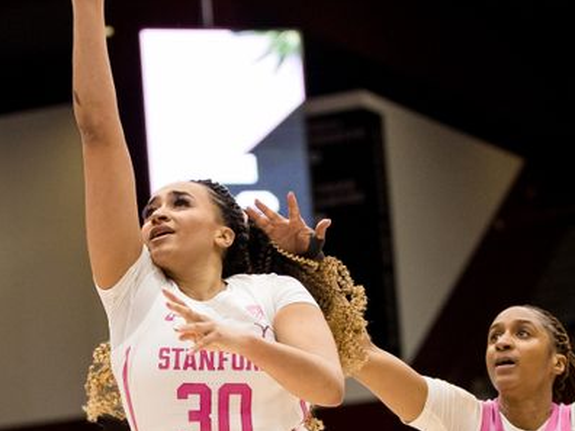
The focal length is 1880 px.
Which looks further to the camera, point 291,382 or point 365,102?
point 365,102

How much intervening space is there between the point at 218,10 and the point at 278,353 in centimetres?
1347

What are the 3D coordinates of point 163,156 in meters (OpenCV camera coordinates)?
(-1.03, -0.50, 15.59)

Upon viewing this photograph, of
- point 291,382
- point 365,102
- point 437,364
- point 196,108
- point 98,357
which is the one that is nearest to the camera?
point 291,382

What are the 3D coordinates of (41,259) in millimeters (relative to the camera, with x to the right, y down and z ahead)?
(-3091, 547, 23470)

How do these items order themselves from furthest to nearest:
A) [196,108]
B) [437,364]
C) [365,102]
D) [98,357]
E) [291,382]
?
[437,364] → [365,102] → [196,108] → [98,357] → [291,382]

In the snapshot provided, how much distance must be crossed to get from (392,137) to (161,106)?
6.54 metres

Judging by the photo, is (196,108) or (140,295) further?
(196,108)

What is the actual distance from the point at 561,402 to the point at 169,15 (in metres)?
11.8

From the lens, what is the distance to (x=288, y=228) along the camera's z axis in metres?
5.25

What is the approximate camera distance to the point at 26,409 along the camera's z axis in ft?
77.8

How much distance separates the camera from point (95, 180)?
187 inches

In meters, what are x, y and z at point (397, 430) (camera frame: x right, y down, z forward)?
(1.33, 2.61, 22.82)

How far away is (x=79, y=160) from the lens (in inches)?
908

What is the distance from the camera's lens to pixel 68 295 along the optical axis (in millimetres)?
23435

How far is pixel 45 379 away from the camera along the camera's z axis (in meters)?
23.7

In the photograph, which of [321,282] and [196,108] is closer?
[321,282]

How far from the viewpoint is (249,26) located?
58.1ft

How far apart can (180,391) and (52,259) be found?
18951 millimetres

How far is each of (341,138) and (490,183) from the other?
224 inches

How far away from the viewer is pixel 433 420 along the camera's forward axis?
5955 mm

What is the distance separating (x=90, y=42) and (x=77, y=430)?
19.0m

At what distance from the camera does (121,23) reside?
17.5 m
